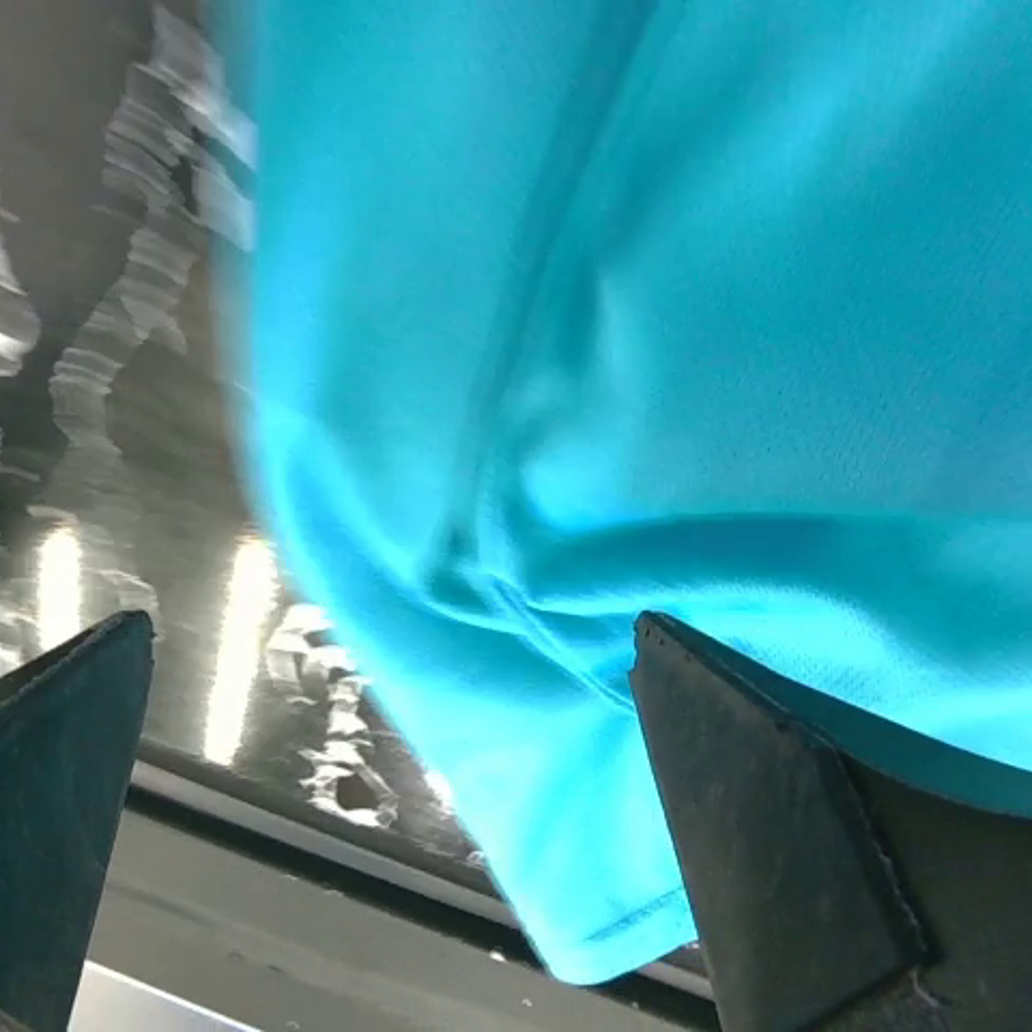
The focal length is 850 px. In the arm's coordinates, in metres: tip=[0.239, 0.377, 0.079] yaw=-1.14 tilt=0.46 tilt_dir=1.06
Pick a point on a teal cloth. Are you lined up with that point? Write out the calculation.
Teal cloth: at (658, 306)
Spot straight below the gripper: (443, 522)
Error right in the image ≈ 0.039 m
Error up in the image ≈ 0.049 m
Image right, in the arm's axes = (cos(yaw), sin(yaw)) = (cos(-1.14), sin(-1.14)) = (0.418, -0.909)
Image up, in the arm's axes = (-sin(yaw), cos(yaw)) = (0.909, 0.418)
Move = error right × image right + error up × image up = 0.039 × (0.418, -0.909) + 0.049 × (0.909, 0.418) = (0.061, -0.015) m
Target = tip + move = (0.239, 0.377) + (0.061, -0.015) = (0.300, 0.362) m
Length of the move = √(0.061² + (-0.015)²) = 0.063 m
Lined up (within 0.02 m)? 0.063 ≥ 0.02, so no
